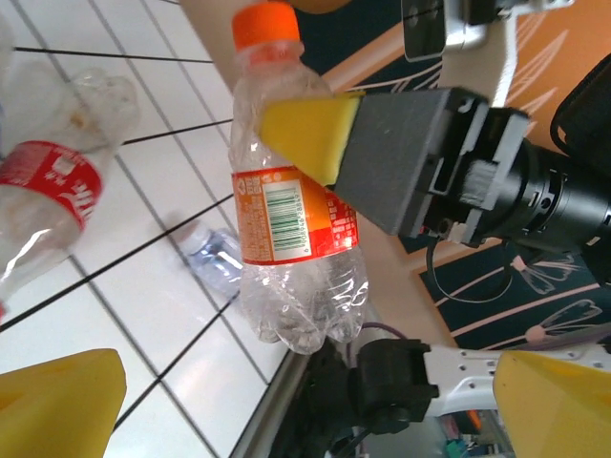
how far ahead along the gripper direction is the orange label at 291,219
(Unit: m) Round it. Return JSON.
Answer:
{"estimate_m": 0.08}
